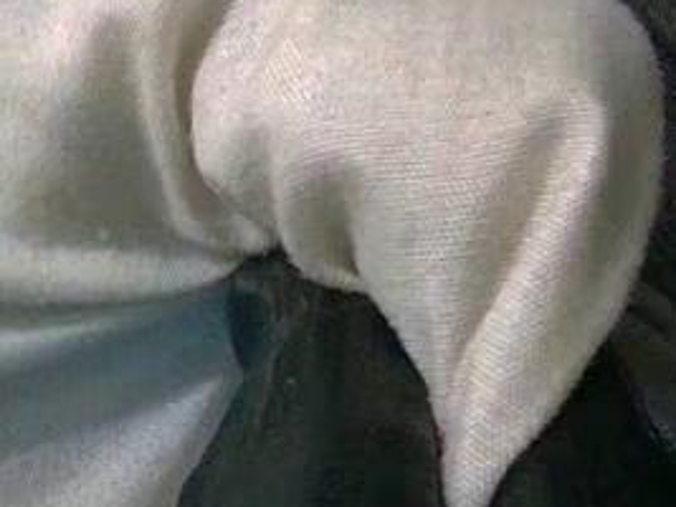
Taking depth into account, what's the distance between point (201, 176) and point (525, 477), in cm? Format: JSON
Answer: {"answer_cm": 3.8}
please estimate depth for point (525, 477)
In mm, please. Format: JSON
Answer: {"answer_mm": 63}
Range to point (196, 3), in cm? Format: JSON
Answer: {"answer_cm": 8.0}
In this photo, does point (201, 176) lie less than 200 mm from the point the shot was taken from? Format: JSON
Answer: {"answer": true}
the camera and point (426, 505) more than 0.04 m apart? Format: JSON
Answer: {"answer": true}
